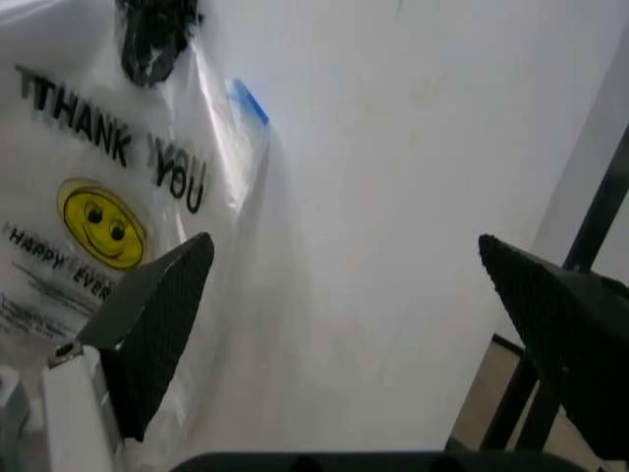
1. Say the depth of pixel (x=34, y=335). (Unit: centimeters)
38.9 cm
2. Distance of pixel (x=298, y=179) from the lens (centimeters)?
40.5 cm
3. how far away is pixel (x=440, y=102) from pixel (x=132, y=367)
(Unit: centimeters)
39.6 cm
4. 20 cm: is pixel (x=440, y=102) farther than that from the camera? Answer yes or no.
yes
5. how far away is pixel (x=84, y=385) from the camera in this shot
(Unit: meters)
0.062 m
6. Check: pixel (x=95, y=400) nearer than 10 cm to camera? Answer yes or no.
yes
